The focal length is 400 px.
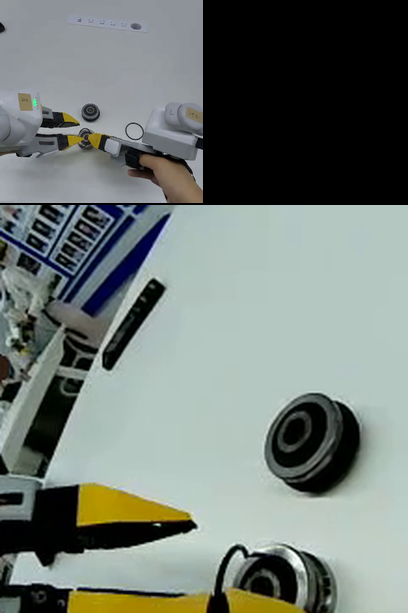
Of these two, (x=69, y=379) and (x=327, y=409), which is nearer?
(x=327, y=409)

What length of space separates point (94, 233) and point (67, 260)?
0.442 meters

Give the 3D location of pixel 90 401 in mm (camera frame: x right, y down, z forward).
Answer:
(-177, -11, 599)

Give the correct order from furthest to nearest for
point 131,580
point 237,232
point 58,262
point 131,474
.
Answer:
1. point 58,262
2. point 237,232
3. point 131,474
4. point 131,580

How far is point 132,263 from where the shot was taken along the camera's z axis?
291.6 cm

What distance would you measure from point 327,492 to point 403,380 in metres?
0.059

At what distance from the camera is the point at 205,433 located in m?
0.271

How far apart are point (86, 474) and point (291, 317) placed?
1.015ft

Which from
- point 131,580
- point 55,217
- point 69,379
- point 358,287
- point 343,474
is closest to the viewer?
point 343,474

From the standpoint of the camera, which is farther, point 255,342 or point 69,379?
point 69,379

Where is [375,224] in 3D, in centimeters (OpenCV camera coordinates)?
(11.2, -12.2, 22.3)

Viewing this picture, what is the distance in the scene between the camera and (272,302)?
28.4 cm

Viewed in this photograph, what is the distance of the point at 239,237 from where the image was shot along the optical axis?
42.0 cm

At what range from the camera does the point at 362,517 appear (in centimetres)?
14.2

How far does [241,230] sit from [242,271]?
105 millimetres

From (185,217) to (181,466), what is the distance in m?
0.631

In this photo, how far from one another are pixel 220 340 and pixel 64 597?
0.242m

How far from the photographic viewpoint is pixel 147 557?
9.97 inches

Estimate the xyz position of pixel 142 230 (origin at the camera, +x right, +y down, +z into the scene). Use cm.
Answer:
(-44.8, -127.9, 260.6)

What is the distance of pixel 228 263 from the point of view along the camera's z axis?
40.2 centimetres

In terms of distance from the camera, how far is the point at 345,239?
245 millimetres

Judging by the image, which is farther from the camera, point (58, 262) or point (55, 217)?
point (58, 262)

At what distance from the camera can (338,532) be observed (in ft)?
0.487
